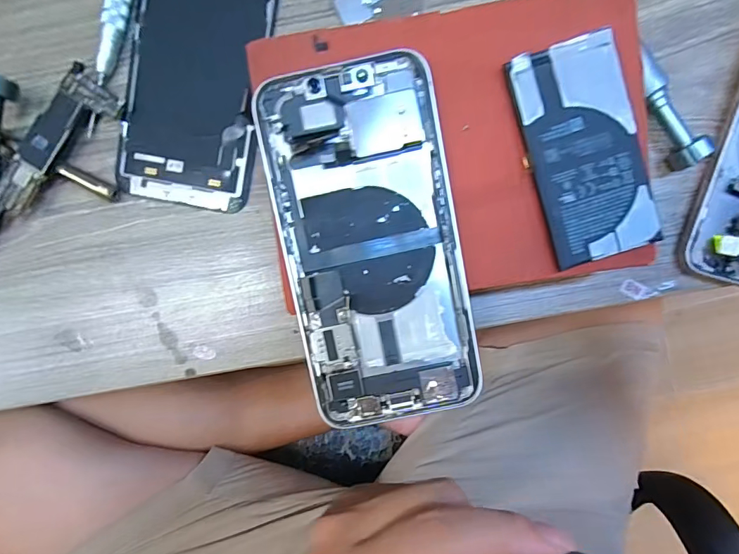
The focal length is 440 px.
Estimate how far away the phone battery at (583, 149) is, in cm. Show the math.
Edges: (557, 43), (614, 256)
True span ~ 8.9 cm
Apparent span = sqrt((614 - 557)**2 + (256 - 43)**2) = 220 px
Distance = focal length * true span / apparent span = 440 * 8.9 / 220 = 17.8 cm
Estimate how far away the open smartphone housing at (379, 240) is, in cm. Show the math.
Edges: (334, 64), (408, 417)
True span ~ 15.2 cm
Apparent span = sqrt((408 - 334)**2 + (417 - 64)**2) = 361 px
Distance = focal length * true span / apparent span = 440 * 15.2 / 361 = 18.5 cm
